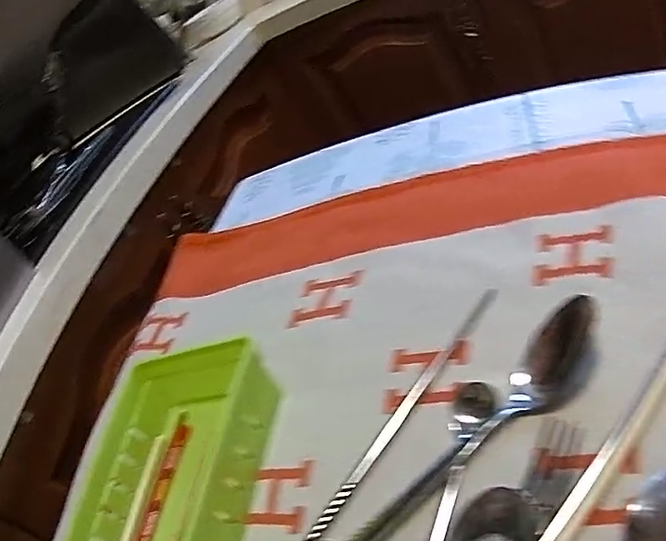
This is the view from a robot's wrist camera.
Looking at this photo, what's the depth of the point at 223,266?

About 514 millimetres.

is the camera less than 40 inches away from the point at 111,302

yes

